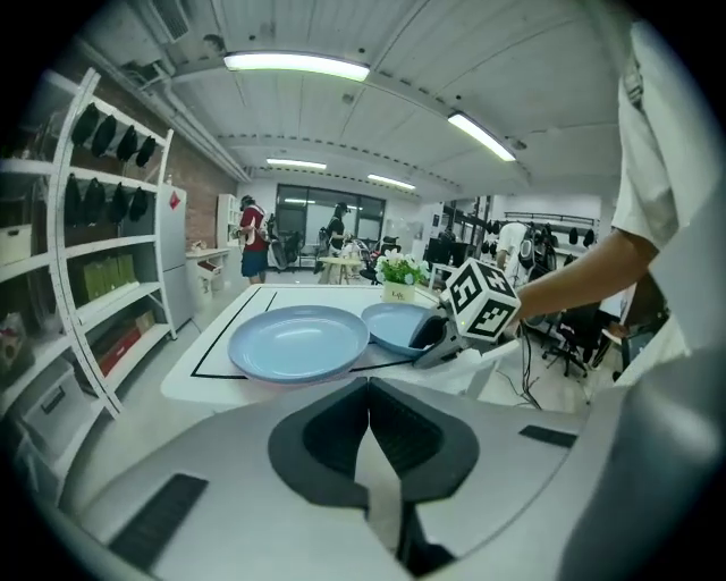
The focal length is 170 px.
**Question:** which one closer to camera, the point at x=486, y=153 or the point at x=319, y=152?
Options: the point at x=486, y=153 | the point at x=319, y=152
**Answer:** the point at x=486, y=153

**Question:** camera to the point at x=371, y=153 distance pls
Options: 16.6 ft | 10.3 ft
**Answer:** 10.3 ft

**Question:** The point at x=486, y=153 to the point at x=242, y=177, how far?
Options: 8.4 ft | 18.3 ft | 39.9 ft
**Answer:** 18.3 ft

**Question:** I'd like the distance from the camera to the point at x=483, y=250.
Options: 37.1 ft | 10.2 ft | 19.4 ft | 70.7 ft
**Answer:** 10.2 ft

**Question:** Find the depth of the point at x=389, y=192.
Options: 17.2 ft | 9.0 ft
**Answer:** 17.2 ft

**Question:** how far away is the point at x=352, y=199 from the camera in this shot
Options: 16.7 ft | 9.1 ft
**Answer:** 16.7 ft

